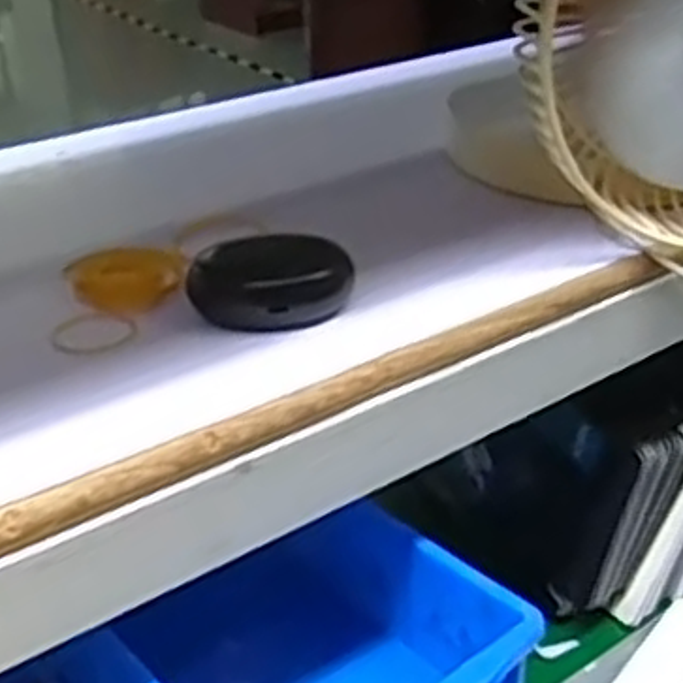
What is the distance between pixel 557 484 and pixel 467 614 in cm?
17.4

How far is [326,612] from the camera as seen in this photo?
0.555 meters

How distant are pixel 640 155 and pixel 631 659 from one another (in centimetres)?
27.1

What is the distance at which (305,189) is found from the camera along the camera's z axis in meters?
0.661

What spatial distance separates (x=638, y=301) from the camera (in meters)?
0.507

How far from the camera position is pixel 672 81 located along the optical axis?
1.556ft

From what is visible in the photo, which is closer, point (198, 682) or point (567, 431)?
point (198, 682)

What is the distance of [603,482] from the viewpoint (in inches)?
23.55

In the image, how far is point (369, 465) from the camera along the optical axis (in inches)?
18.27

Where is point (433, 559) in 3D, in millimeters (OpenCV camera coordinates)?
(40, 92, 492)

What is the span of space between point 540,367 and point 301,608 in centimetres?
16.4

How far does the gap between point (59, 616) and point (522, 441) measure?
1.066ft

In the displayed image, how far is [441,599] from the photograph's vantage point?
1.629ft

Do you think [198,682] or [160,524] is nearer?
[160,524]

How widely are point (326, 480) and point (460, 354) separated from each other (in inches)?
2.78

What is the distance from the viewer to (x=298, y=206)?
0.655 metres

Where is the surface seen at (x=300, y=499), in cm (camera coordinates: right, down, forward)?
(-1.5, 5.9, 44.1)

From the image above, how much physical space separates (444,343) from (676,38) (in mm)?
162

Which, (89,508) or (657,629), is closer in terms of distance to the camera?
(89,508)

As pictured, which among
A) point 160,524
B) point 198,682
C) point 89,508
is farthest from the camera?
point 198,682

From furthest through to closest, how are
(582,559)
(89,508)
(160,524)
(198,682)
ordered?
1. (582,559)
2. (198,682)
3. (160,524)
4. (89,508)

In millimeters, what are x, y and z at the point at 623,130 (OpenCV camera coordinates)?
(127, -94, 498)

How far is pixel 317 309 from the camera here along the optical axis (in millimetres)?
444
